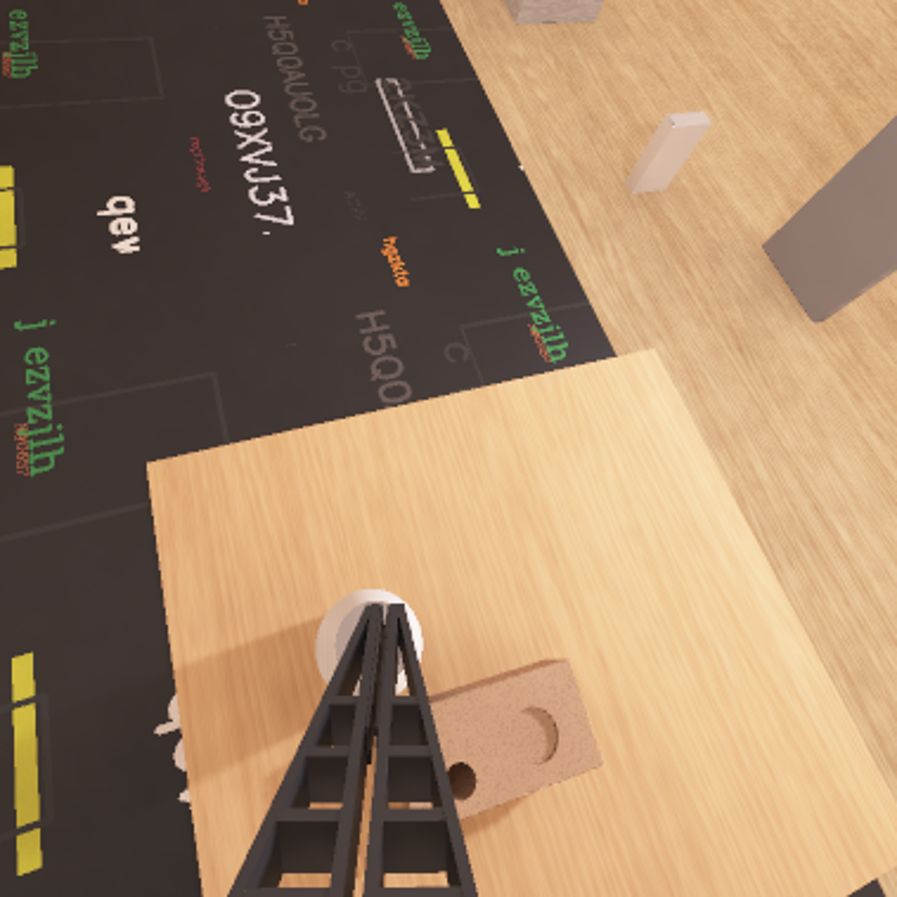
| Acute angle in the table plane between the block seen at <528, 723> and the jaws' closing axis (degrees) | 15 |
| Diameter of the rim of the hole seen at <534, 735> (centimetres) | 2.4 |
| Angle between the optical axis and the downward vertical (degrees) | 23 |
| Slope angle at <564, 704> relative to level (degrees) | 1 |
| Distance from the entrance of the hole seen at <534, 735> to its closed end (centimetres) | 0.4 |
